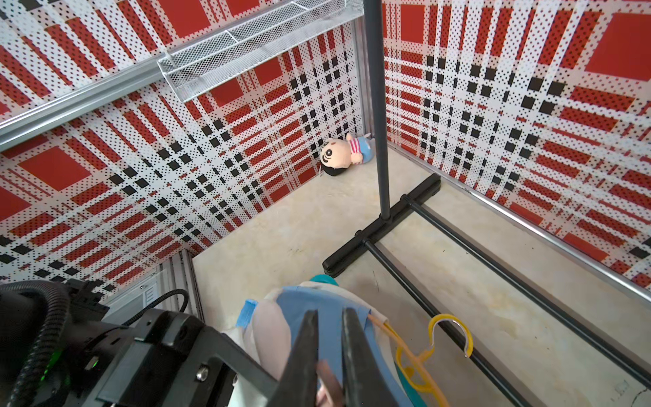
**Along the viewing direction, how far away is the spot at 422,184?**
616 mm

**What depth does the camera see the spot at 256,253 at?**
644 mm

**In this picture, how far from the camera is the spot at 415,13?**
508 mm

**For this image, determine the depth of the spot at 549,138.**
435 mm

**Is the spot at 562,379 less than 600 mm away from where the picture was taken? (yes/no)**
yes

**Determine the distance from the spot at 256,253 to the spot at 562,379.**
654 mm

